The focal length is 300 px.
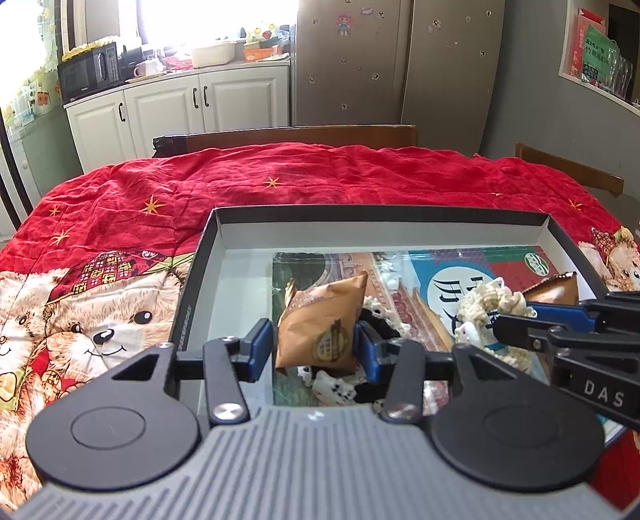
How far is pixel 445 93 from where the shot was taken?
1059 mm

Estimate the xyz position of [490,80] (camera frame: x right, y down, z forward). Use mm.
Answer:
(791, -795, 1016)

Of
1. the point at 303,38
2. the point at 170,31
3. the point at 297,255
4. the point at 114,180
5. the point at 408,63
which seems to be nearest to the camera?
the point at 297,255

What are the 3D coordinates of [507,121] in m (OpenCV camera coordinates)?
(0.891, -0.621, 1.084)

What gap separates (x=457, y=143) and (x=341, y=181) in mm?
1176

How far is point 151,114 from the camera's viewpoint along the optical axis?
1.284 meters

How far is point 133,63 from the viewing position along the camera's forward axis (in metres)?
1.193

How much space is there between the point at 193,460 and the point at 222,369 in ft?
0.124

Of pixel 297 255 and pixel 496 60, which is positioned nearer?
pixel 297 255

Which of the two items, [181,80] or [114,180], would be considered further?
[181,80]

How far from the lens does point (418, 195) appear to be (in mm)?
311

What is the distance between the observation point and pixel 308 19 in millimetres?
833

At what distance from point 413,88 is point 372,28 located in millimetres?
306

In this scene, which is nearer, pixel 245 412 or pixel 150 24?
pixel 245 412

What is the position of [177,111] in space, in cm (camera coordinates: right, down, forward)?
(-73.6, -74.9, 130.7)

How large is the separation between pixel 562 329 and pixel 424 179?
27.1cm

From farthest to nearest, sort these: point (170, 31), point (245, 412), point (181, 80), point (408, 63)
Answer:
point (170, 31) → point (181, 80) → point (408, 63) → point (245, 412)

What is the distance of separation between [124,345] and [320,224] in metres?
0.168

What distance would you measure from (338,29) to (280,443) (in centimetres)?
120.0

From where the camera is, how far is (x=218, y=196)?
28.9 centimetres

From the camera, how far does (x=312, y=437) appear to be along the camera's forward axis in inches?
1.98

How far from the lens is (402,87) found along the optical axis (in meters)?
1.042

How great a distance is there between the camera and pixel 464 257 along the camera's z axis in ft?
0.744
